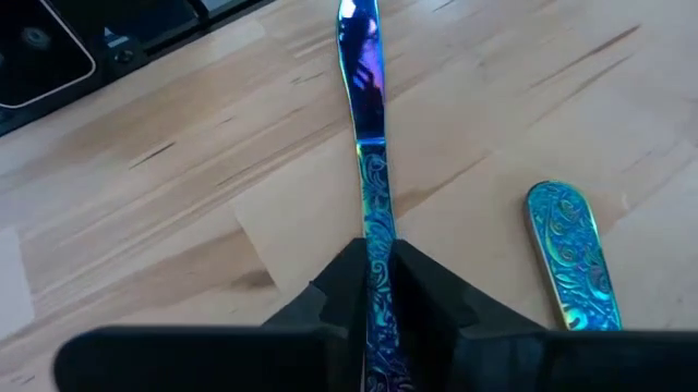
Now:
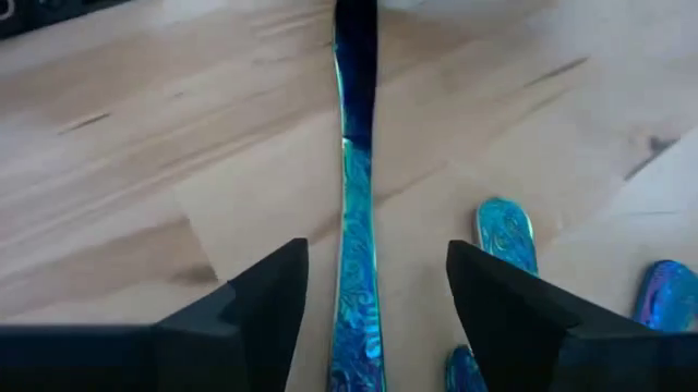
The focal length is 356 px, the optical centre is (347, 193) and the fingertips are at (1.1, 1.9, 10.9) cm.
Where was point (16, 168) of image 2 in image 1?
[98, 200]
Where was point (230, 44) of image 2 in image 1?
[270, 68]
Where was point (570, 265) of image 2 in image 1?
[639, 246]
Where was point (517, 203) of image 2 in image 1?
[571, 184]
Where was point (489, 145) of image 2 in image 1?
[533, 130]
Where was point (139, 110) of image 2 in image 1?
[196, 137]
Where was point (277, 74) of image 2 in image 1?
[313, 89]
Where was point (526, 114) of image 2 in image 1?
[573, 94]
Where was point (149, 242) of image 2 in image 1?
[212, 253]
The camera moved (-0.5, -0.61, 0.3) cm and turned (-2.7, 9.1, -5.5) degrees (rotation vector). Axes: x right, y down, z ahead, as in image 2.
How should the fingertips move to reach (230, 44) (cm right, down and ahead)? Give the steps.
Same point in image 1: (270, 68)
Lens distortion: small, but the point shifts too little to triangulate reliably
Depth by eye: about 15.5 cm
Right of the camera = (x - centre x) * depth / focal length = (230 - 347) * 15.5 / 356 = -5.1 cm
Down from the camera = (y - centre y) * depth / focal length = (44 - 193) * 15.5 / 356 = -6.5 cm
From the fingertips = (right, down, depth) - fingertips = (-5.1, -6.5, 15.5) - (1.1, 1.9, 10.9) = (-6.2, -8.4, 4.6) cm
If I closed now, would that point be between the fingertips? no
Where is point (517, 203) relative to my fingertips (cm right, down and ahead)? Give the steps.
Same point in image 1: (571, 184)
Lens distortion: small
Corrected for the turn = (571, 184) rotated by (2.7, -9.1, 5.5) degrees = (500, 186)
Shift in x = 500 - 517 = -17 px
Pixels from centre = 500 - 347 = 153 px
Depth = (focal length * move right - pixels from centre * move ahead) / shift = (356 * (-0.5) - 153 * 0.3) / (-17) = (-178 - 45.9) / (-17) = -223.9 / (-17) = 13.2 cm
Right of the camera = (x - centre x) * depth / focal length = (517 - 347) * 13.2 / 356 = 6.3 cm
Down from the camera = (y - centre y) * depth / focal length = (203 - 193) * 13.2 / 356 = 0.4 cm
From the fingertips = (right, down, depth) - fingertips = (6.3, 0.4, 13.2) - (1.1, 1.9, 10.9) = (5.2, -1.5, 2.3) cm
If I closed now, would that point be between the fingertips? no
